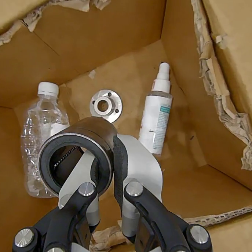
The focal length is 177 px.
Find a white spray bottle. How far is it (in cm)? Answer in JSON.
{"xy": [157, 115], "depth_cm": 25.4}
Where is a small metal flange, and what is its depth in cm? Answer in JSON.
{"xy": [105, 103], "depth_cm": 30.4}
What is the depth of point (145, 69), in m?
0.29
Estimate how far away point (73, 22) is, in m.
0.18
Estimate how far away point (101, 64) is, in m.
0.30
